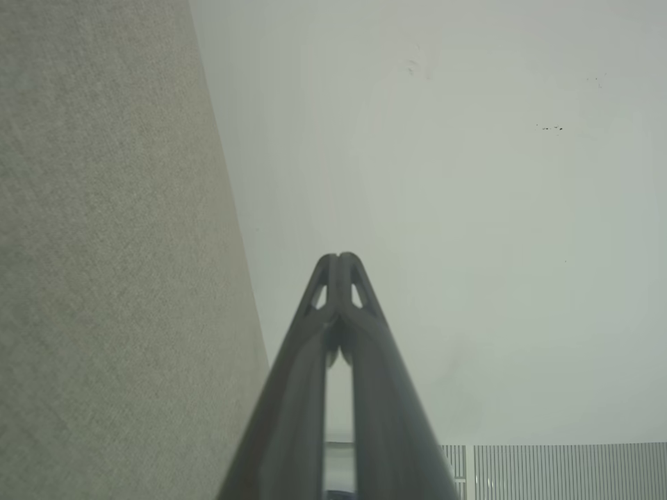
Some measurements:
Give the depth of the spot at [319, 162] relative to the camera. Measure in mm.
606 millimetres.
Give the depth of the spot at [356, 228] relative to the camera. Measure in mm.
684 millimetres.
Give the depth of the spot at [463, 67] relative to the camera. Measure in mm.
497 millimetres.
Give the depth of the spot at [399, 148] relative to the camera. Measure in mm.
581 millimetres.
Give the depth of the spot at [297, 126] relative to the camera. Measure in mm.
571 millimetres.
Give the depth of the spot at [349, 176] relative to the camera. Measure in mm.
617 millimetres.
